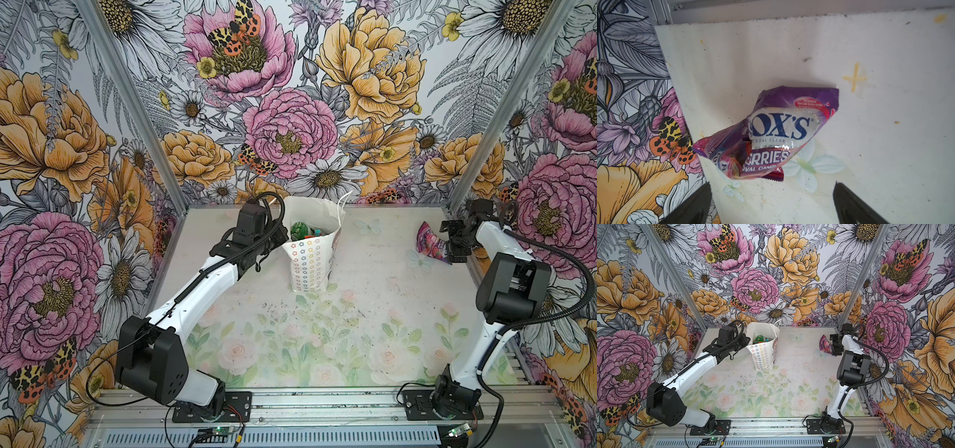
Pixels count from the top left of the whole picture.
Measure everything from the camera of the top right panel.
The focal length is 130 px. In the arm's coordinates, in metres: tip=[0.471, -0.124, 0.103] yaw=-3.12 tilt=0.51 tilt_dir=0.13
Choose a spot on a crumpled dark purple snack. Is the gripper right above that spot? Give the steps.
Crumpled dark purple snack: at (783, 132)
Where the gripper would land: (787, 159)
Offset right in the picture ≈ -0.006 m
Offset up in the picture ≈ 0.026 m
Picture right, in the arm's axes = (cos(yaw), sin(yaw)) = (cos(-3.12), sin(-3.12)) = (-1.000, -0.022)
Picture up, in the arm's axes = (-sin(yaw), cos(yaw)) = (0.022, -1.000)
Move = offset right × picture right + offset up × picture up = -0.006 × (-1.000, -0.022) + 0.026 × (0.022, -1.000) = (0.007, -0.026) m
Target = tip + move = (0.471, -0.124) + (0.007, -0.026) = (0.478, -0.150) m
Distance to move = √(0.007² + (-0.026)²) = 0.027 m
Lined up (within 0.02 m)? 0.027 ≥ 0.02, so no
